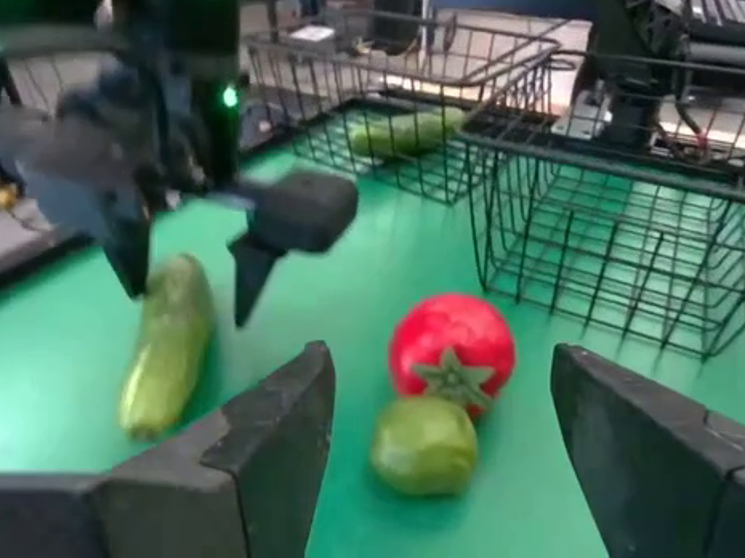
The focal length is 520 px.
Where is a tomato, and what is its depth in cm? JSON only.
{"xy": [452, 343], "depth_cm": 26.1}
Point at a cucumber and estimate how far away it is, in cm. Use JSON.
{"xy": [178, 316], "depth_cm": 29.8}
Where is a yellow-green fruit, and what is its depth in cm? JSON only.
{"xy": [423, 454], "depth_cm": 23.8}
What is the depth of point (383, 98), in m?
0.73
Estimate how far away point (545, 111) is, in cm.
67.1
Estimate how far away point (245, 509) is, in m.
0.06
